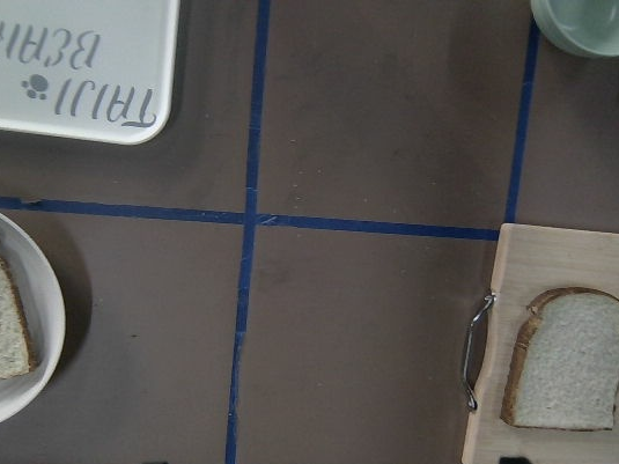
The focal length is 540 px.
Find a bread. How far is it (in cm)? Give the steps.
Position in the image: (569, 353)
Endpoints: (555, 428), (581, 288)
Span in the image = √((581 - 555)² + (428 - 288)²) = 142 px
Physical span ≈ 13.2 cm
Depth = focal length · physical span / span in the image = 540 · 13.2 / 142 = 50.2 cm
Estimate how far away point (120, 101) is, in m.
0.435
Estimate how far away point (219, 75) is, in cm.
44.2
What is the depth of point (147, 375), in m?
0.476
